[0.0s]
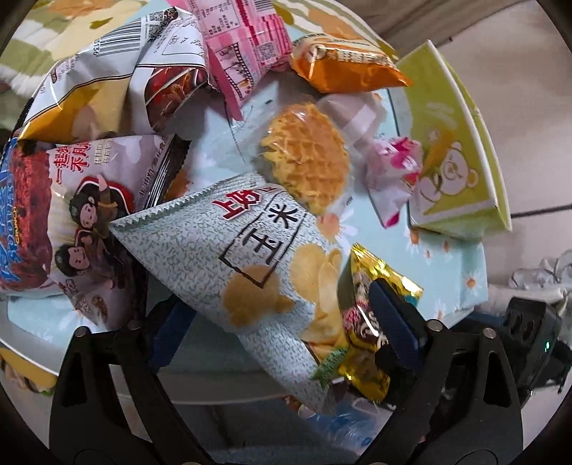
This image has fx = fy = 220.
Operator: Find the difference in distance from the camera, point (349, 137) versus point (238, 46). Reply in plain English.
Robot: Looks like 83 mm.
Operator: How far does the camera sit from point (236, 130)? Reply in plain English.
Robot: About 164 mm.
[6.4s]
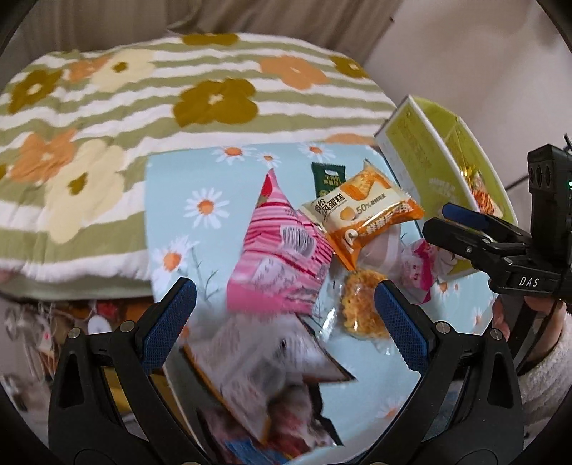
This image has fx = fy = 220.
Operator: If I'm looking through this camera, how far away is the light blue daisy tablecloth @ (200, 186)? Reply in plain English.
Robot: It's roughly 254 mm from the lens.
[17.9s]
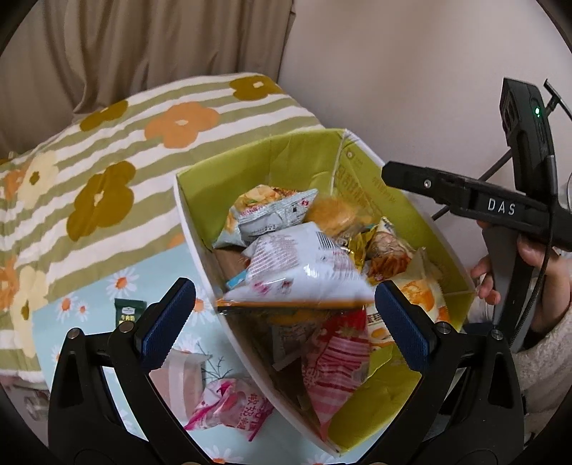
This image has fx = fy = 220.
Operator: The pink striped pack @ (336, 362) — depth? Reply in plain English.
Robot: It's about 148 mm away.
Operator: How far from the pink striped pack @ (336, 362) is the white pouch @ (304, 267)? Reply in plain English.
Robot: 87 mm or so.
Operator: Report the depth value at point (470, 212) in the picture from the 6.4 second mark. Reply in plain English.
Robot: It's 176 mm away.
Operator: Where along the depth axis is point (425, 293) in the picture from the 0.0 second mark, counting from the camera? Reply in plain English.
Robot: Its depth is about 259 mm.
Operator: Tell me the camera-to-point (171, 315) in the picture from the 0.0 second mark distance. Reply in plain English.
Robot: It's about 73 mm away.
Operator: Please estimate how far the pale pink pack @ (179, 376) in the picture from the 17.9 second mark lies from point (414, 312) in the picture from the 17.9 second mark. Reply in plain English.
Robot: 245 mm
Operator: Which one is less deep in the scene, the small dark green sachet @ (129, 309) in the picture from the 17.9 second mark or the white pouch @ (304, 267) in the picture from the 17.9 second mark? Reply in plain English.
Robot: Should be the white pouch.
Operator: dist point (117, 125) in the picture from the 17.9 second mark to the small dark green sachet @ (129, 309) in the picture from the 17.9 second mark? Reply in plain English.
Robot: Just about 819 mm.
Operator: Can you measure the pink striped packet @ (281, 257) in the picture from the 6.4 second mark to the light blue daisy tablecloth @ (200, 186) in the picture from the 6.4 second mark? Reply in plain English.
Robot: My estimate is 153 mm.
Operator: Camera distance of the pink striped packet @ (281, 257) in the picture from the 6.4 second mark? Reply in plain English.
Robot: Maybe 162 mm.
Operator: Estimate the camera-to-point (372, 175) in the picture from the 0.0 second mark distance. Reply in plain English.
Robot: 209 mm.
